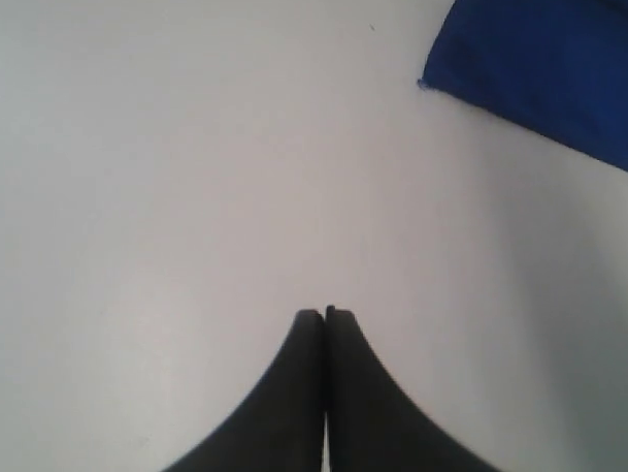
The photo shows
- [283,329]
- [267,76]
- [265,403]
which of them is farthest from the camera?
[267,76]

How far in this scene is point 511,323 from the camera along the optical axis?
0.321 metres

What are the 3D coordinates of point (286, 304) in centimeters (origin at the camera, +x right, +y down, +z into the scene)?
(-1.8, 4.4, 33.0)

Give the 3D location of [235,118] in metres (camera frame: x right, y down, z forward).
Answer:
(-0.057, -0.086, 0.368)

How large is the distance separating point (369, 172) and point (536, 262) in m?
0.123

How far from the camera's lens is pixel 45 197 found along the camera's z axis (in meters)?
0.357

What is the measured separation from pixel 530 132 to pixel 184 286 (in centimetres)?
26.1

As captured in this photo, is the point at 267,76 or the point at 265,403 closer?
the point at 265,403

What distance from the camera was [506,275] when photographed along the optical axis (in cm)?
33.0

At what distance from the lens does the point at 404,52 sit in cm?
37.7

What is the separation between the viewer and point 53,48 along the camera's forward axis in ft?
1.279

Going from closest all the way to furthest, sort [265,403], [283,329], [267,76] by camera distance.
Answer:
[265,403], [283,329], [267,76]

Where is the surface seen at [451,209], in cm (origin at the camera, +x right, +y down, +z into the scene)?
(9.3, -1.8, 34.3)

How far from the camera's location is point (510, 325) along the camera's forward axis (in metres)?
0.321

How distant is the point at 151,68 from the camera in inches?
15.05

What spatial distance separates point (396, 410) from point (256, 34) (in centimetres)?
36.3

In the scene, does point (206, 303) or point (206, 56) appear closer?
point (206, 303)

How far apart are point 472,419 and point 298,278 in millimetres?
134

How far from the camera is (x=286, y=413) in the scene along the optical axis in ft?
0.251

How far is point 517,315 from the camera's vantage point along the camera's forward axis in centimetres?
32.2

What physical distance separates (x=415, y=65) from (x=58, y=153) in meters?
0.268

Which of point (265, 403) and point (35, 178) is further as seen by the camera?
point (35, 178)

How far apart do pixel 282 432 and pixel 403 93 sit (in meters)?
0.332
